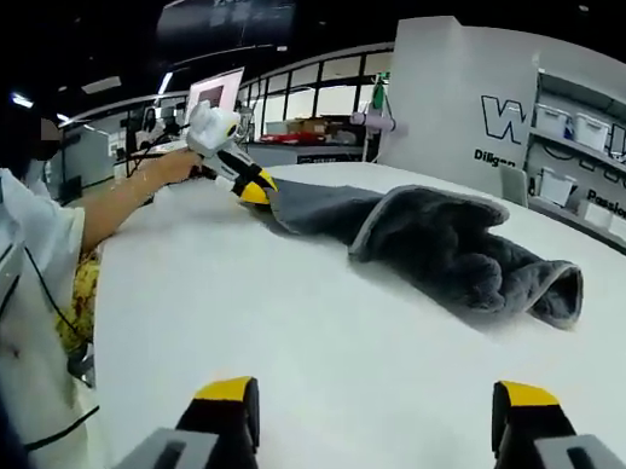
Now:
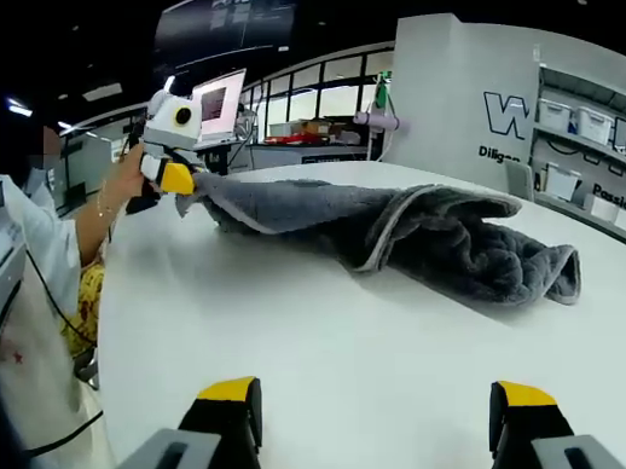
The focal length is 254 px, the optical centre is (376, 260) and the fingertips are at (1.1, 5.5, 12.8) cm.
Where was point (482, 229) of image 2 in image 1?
[481, 238]
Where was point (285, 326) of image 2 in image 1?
[279, 325]
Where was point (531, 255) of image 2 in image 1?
[521, 266]
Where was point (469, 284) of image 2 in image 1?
[456, 290]
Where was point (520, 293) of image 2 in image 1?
[492, 300]
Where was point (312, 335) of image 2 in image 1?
[304, 334]
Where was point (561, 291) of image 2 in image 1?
[553, 313]
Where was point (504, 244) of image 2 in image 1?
[496, 253]
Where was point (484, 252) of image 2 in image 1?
[465, 254]
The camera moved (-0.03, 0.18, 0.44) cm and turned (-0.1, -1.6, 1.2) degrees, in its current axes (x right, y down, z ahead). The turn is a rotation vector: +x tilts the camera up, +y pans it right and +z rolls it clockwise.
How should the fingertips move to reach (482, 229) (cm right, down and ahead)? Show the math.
Match in image 1: (481, 238)
Lens distortion: small
With the camera's turn undone = (481, 238) rotated by (0.1, 1.6, -1.2) degrees = (489, 235)
Disparity in x = 489 − 482 = 7 px, too small to triangulate
Estimated depth ≈ 26.1 cm
Right of the camera ≈ 11.7 cm
Down from the camera ≈ -3.5 cm
Offset = (right, down, depth) − fingertips = (11.7, -3.5, 26.1) − (1.1, 5.5, 12.8) = (10.6, -9.0, 13.3) cm
Is that point where the fingertips would close? no
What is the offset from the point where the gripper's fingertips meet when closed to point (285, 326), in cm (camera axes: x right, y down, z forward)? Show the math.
Match in image 1: (279, 325)
Lens distortion: small
With the camera's turn undone = (279, 325) rotated by (0.1, 1.6, -1.2) degrees = (288, 326)
Disparity in x = 288 − 285 = 3 px, too small to triangulate
Estimated depth ≈ 18.2 cm
Right of the camera ≈ -7.0 cm
Down from the camera ≈ 5.1 cm
Offset = (right, down, depth) − fingertips = (-7.0, 5.1, 18.2) − (1.1, 5.5, 12.8) = (-8.1, -0.4, 5.4) cm
Is that point where the fingertips would close? no
